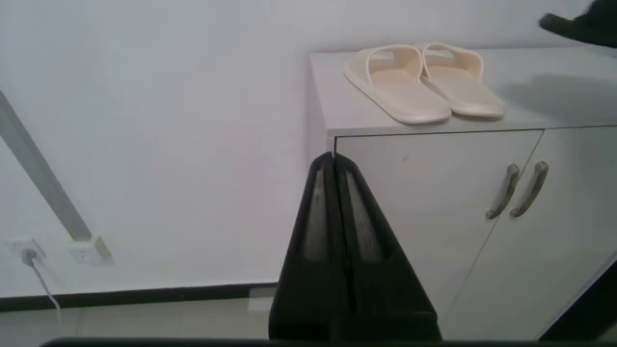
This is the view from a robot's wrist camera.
point 146,259 vs point 211,190 depth delta (meters):
0.099
depth of the cream slippers located at 423,82 (meters):
0.362
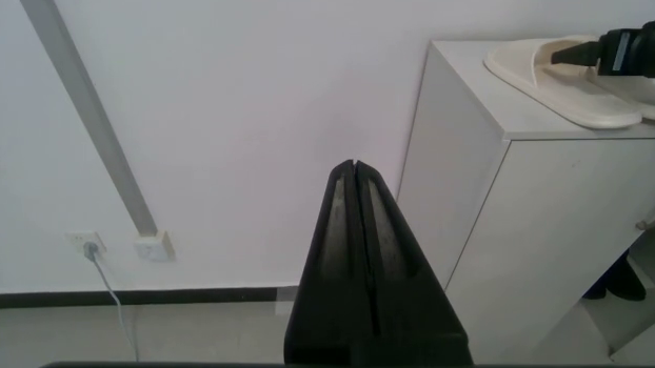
point 146,159 vs point 37,43 depth delta (meters):
0.124
depth of point 165,167 (meters):
0.581
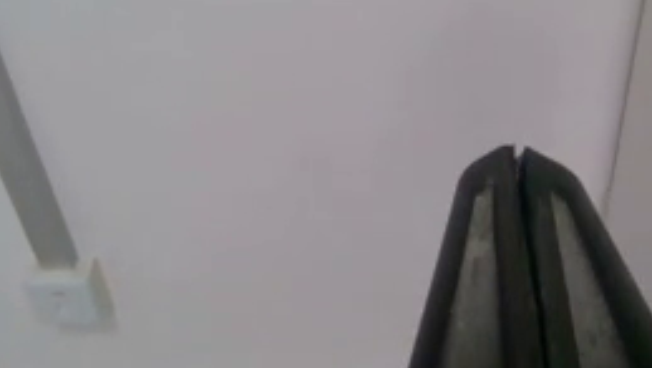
depth of point 74,326 (meters):
0.818
